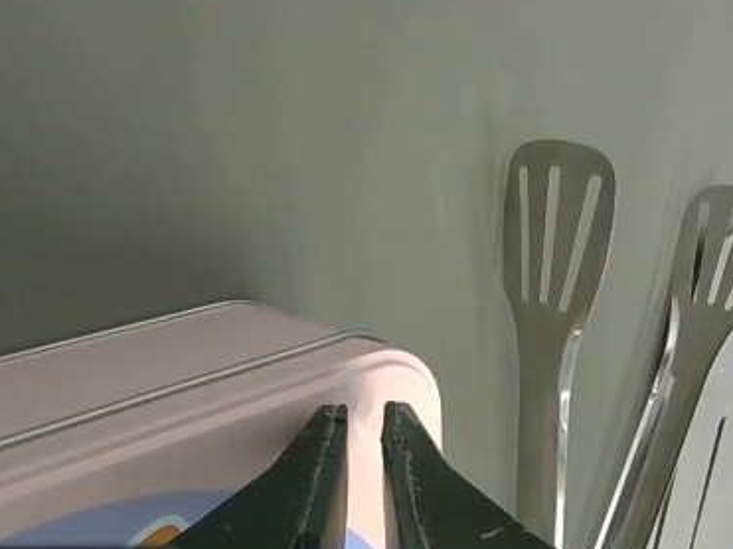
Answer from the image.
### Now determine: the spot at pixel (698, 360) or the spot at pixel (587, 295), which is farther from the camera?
spot at pixel (698, 360)

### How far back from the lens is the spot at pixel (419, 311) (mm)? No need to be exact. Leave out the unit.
246

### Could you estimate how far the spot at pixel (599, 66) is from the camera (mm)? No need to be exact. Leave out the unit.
287

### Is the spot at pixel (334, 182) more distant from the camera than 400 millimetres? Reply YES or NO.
NO.

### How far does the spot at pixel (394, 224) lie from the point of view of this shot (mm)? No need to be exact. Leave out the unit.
233

